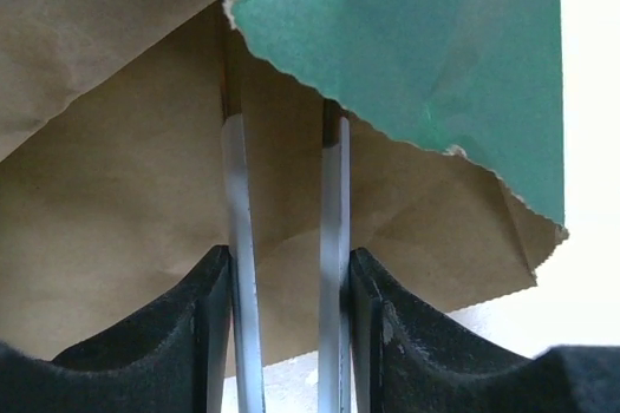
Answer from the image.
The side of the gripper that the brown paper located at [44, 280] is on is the left.
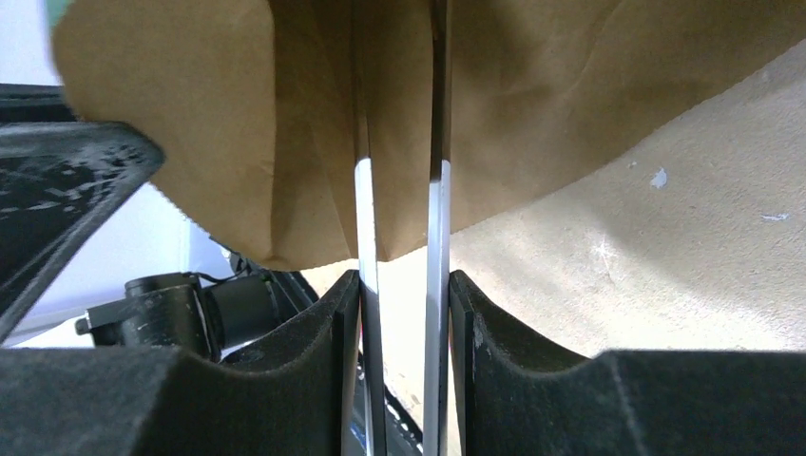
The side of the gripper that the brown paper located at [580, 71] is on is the right.
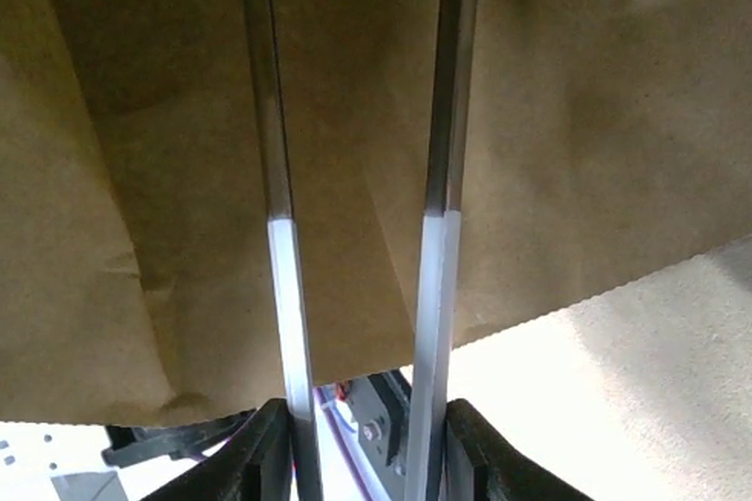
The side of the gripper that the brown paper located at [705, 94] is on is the right.
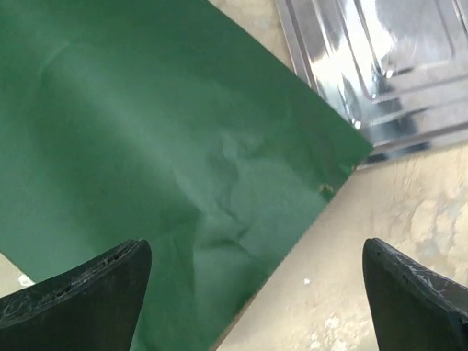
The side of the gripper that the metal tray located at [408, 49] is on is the right.
